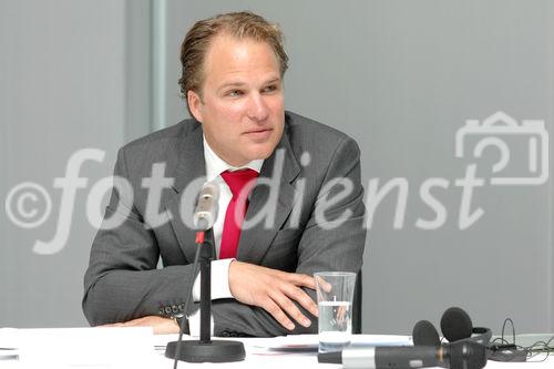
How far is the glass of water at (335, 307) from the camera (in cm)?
410.9
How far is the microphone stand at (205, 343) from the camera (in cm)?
409.7
